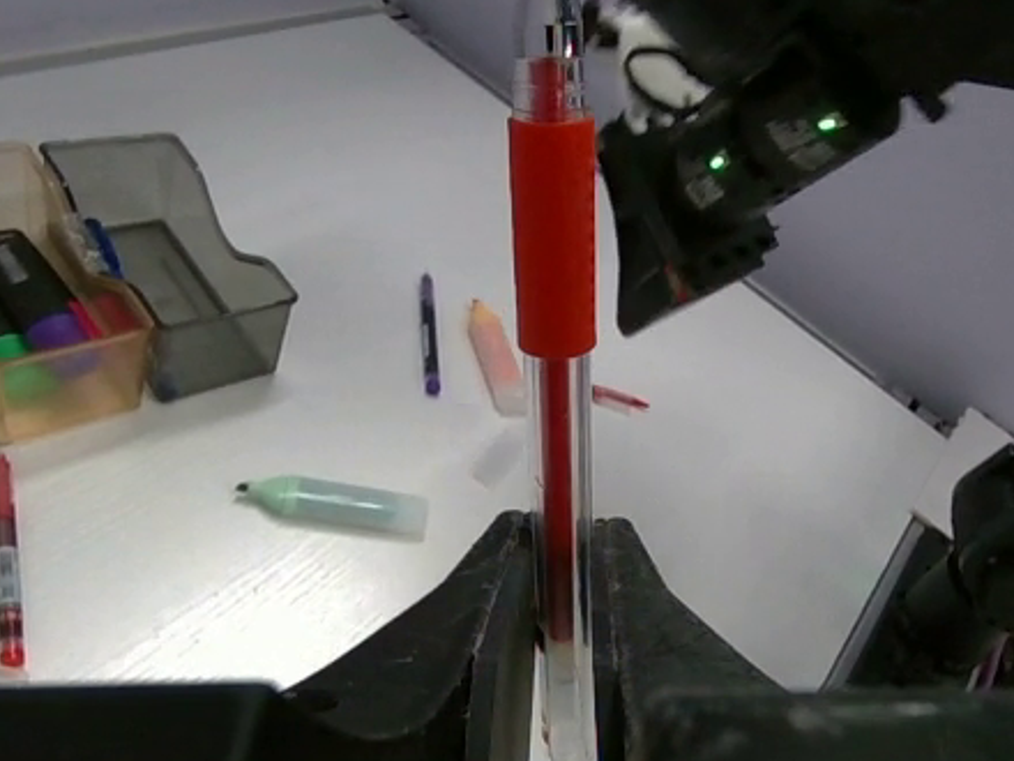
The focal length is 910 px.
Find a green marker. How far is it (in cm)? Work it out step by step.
Position in the image: (296, 496)
Edges: (236, 488), (424, 518)
Apparent span = √((424 - 236)² + (518 - 488)²) = 190 px
Actual span ≈ 10.3 cm
Depth = focal length · actual span / apparent span = 910 · 10.3 / 190 = 49.3 cm
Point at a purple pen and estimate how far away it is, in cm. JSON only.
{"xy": [427, 289], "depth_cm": 65.1}
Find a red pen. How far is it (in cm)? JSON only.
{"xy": [3, 496], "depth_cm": 42.7}
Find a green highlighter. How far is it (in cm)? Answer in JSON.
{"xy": [24, 381], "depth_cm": 42.4}
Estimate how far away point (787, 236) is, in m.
0.860
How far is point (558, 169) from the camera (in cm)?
10.0
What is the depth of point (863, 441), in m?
0.745
